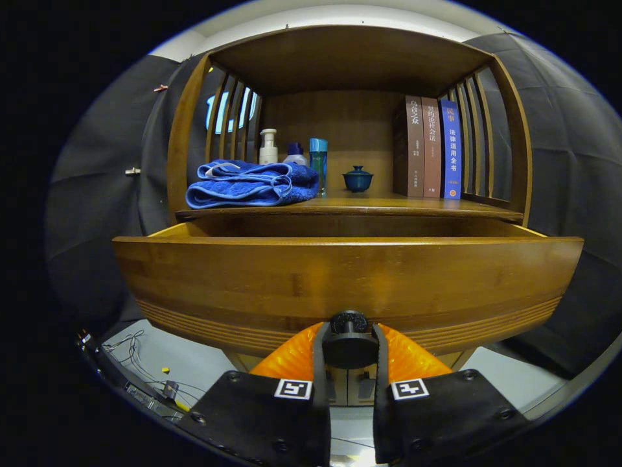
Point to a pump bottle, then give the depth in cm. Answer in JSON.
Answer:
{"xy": [268, 147], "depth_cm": 44.1}

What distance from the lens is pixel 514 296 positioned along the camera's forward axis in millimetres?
110

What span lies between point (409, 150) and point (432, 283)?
1.140ft

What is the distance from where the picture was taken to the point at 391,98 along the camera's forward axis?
1.506 feet

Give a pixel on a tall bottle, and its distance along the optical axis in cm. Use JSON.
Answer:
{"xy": [318, 162], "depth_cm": 42.7}

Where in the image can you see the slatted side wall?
[484, 139]

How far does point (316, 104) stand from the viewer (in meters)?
0.50

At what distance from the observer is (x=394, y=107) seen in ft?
1.53

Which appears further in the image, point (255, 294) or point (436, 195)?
point (436, 195)

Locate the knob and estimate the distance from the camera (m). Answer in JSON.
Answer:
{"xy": [349, 340], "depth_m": 0.101}

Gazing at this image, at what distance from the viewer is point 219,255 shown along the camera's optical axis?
0.14m

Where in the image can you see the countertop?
[387, 206]

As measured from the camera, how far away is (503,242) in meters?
0.11

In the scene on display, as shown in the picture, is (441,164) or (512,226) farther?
(441,164)

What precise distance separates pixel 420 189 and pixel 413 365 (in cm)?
39.5

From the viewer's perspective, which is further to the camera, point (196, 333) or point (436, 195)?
point (436, 195)

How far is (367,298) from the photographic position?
0.431 ft

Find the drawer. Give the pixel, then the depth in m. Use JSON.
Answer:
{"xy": [348, 279], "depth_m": 0.131}

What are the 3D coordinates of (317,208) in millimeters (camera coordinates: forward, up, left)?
(245, 33, -7)

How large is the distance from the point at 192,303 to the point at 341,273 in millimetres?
135

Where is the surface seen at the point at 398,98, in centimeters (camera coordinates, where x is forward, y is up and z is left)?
(45.5, 45.3, -22.3)

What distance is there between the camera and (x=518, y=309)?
0.363ft

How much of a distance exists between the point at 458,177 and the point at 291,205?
345 millimetres
